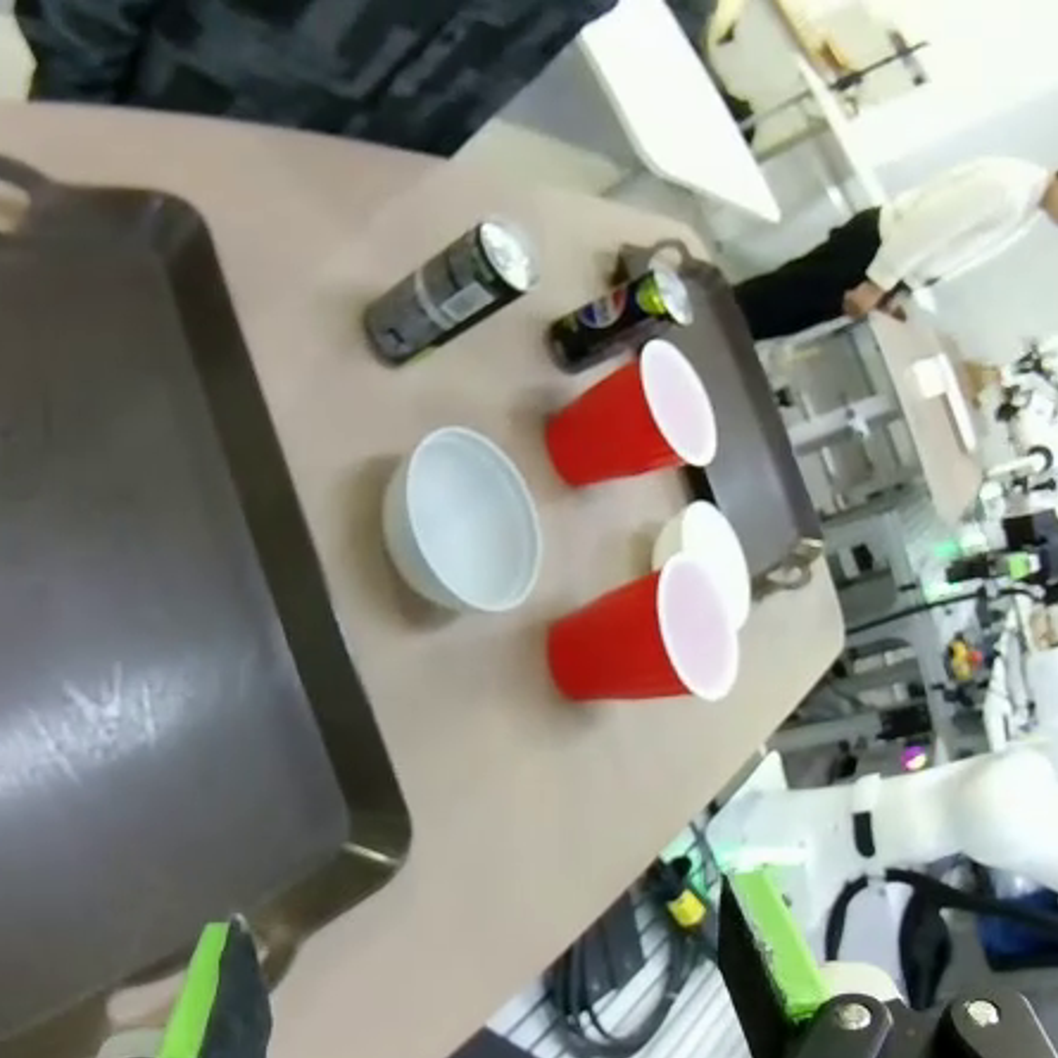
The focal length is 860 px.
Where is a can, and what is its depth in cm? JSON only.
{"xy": [483, 272], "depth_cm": 50.1}
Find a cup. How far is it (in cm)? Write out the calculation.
Position in the image: (647, 417)
Edge pixels: (620, 368), (638, 471)
Span in pixels = √((638 - 620)² + (471 - 368)²) = 105 px
Actual span ≈ 7.7 cm
Depth = focal length · actual span / span in pixels = 860 · 7.7 / 105 = 63.1 cm
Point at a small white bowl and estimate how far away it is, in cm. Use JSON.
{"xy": [462, 521], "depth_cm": 56.3}
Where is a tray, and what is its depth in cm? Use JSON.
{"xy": [65, 731], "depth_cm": 36.5}
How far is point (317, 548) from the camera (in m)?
0.499
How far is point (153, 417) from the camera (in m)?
0.436
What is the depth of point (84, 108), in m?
0.439
